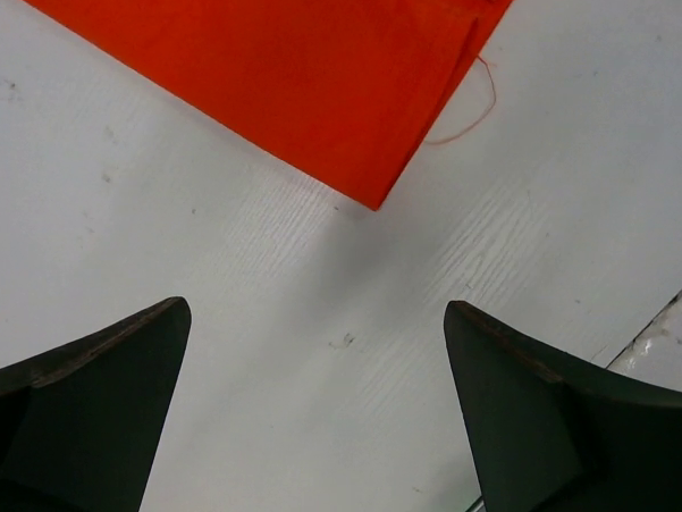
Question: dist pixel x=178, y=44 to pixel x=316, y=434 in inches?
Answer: 10.5 inches.

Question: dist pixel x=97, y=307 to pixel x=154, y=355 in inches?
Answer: 8.6 inches.

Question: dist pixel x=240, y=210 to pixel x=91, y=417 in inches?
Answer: 8.0 inches.

